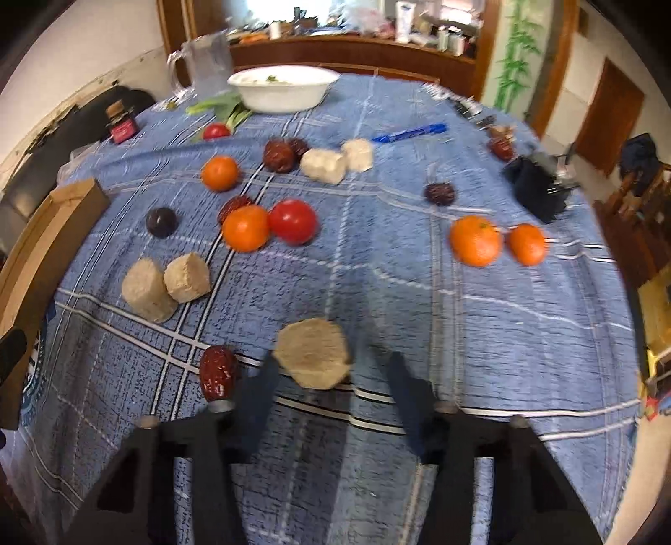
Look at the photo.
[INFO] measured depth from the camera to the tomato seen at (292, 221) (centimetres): 15
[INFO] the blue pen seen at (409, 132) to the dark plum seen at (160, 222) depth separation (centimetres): 9
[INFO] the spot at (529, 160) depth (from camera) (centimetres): 17
